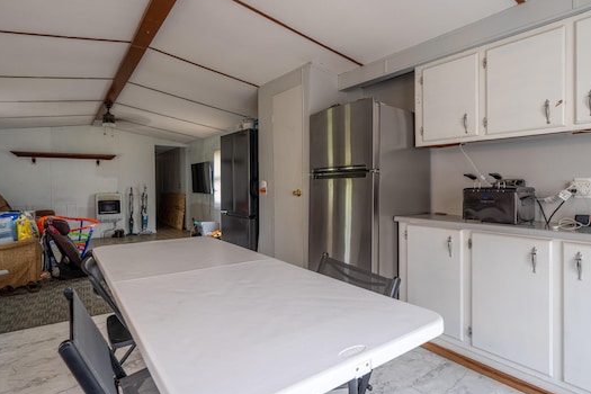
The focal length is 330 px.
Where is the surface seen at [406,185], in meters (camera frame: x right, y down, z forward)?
(0.99, -0.11, 2.98)

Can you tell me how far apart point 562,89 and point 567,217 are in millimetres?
895

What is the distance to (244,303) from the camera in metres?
1.30

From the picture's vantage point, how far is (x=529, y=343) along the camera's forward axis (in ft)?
7.13

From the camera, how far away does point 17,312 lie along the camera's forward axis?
11.1 ft

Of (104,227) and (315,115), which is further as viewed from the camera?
(104,227)

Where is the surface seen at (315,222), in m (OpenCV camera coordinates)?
(0.19, 0.25, 3.26)

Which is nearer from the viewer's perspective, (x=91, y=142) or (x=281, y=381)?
(x=281, y=381)

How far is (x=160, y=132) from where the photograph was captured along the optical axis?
26.1ft

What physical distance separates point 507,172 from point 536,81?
76 cm

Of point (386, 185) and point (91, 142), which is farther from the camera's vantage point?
point (91, 142)

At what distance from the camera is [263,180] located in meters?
4.13

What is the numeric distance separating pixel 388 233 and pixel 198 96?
3561 mm

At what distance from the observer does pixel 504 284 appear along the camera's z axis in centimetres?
227

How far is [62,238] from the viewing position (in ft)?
14.2

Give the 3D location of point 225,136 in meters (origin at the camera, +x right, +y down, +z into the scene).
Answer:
(-1.06, -0.91, 4.91)

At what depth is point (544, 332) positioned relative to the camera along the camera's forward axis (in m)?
2.10

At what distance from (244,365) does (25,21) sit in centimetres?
341

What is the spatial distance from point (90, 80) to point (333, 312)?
4.94 m

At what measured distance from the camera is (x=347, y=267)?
1.74 meters

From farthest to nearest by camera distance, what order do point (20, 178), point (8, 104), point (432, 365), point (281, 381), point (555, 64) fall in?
point (20, 178)
point (8, 104)
point (432, 365)
point (555, 64)
point (281, 381)

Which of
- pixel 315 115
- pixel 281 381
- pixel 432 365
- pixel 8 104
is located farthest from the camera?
pixel 8 104

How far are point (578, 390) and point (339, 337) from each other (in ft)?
6.26
